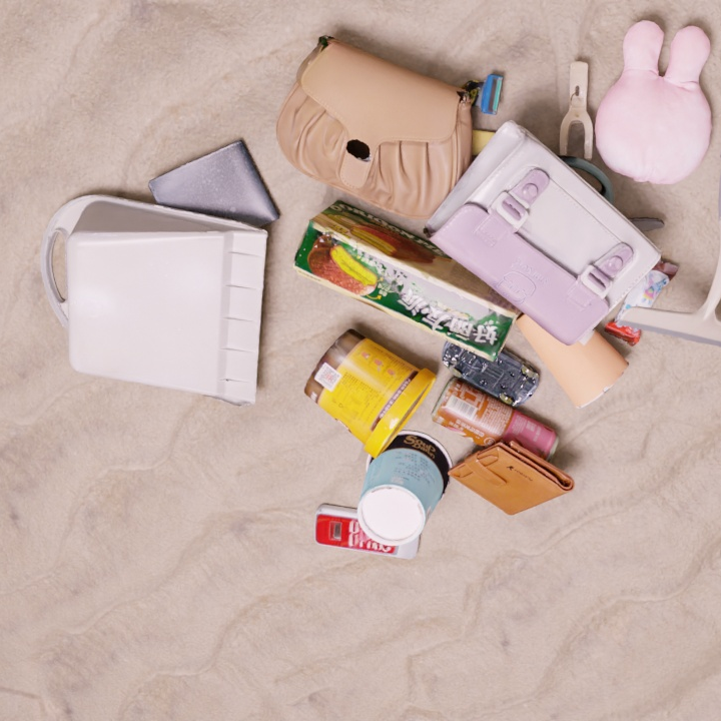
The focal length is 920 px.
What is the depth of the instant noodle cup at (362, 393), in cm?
105.7
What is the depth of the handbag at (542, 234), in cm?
92.3
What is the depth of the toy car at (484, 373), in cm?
107.1
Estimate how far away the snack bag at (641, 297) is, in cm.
103.0
